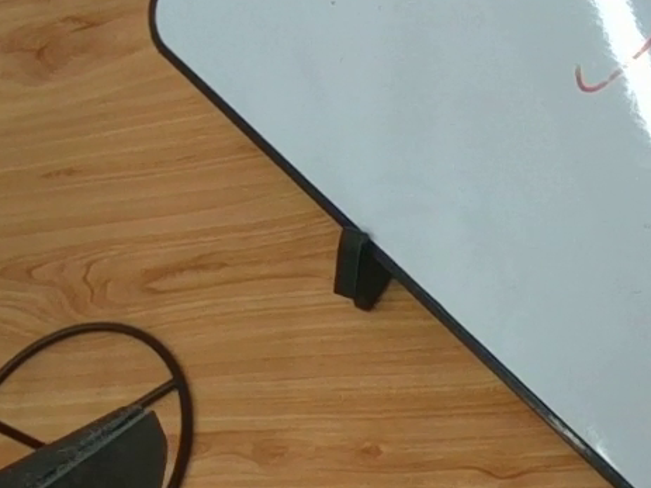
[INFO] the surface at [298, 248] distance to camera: 468 millimeters
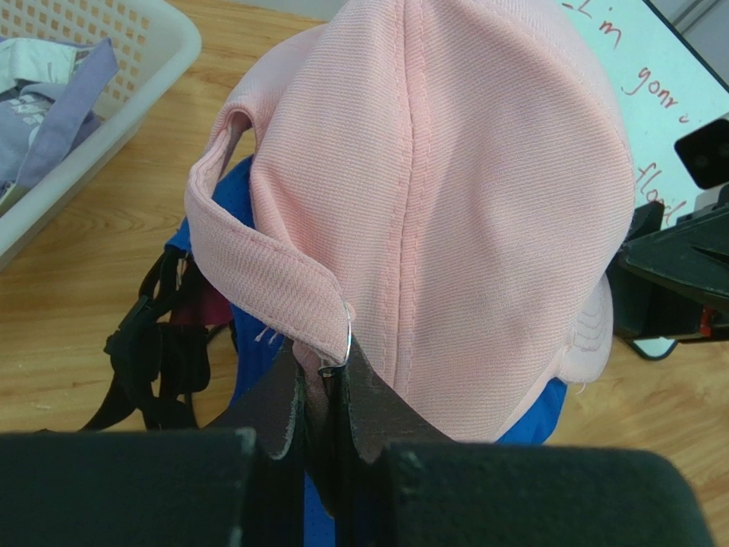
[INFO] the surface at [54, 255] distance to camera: 342 millimeters
